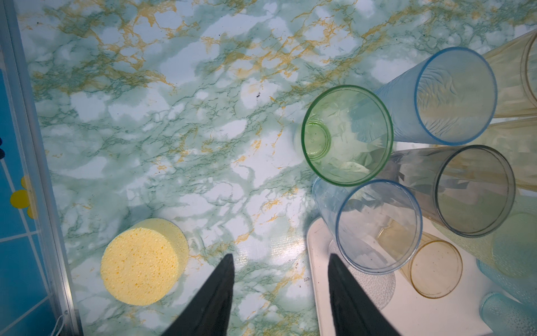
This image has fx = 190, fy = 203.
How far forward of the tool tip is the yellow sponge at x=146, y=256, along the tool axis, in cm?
~11.4 cm
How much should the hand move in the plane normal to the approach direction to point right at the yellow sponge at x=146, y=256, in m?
0.182 m to the left, 0.143 m down
